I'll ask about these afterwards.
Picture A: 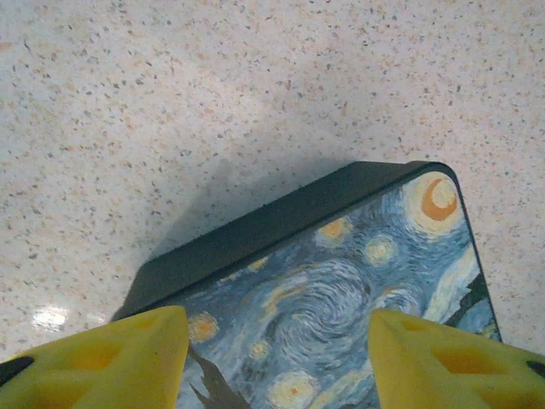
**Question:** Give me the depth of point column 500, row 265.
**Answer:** 267 mm

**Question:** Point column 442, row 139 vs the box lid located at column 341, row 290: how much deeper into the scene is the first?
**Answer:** 86 mm

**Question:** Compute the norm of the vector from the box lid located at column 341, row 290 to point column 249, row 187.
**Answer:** 89 mm

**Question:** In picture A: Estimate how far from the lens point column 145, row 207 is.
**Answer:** 196 mm

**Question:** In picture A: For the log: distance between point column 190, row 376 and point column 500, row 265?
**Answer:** 256 mm

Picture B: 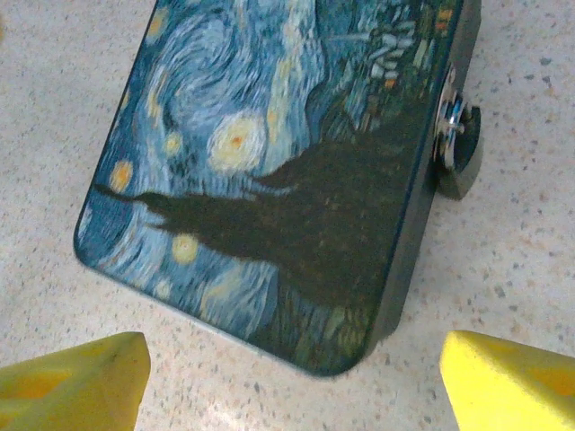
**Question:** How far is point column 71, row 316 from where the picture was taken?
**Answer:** 244 mm

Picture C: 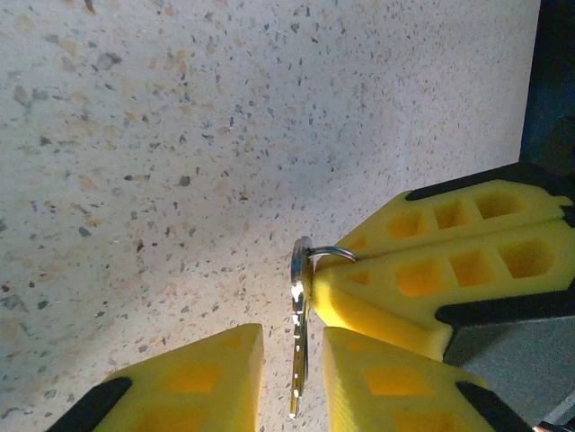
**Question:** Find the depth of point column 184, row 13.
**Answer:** 95 mm

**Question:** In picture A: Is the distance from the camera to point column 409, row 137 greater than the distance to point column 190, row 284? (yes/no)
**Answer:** Yes

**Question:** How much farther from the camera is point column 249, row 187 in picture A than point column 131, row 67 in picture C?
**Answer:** 121 mm

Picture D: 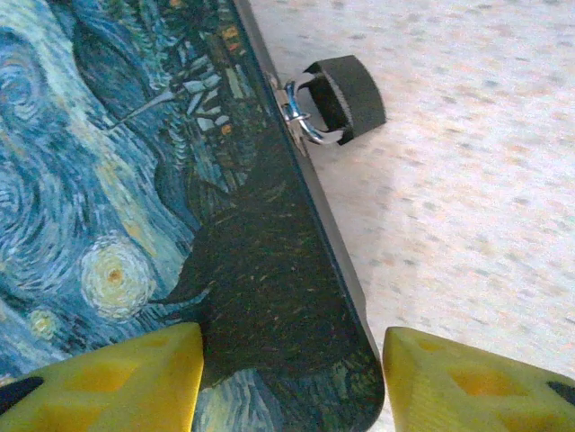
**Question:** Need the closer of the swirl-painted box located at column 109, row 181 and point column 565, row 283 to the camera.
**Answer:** The swirl-painted box located at column 109, row 181

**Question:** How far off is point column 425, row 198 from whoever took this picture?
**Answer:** 150 mm

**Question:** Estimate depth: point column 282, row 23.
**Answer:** 158 mm

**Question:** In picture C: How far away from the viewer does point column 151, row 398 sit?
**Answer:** 58 mm

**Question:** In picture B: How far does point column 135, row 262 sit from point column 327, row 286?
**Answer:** 75 mm

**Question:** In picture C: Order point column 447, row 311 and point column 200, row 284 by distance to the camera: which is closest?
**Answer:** Point column 447, row 311

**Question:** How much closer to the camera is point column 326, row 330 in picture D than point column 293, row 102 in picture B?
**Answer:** 27 mm

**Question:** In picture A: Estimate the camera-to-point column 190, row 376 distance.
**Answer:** 138 mm

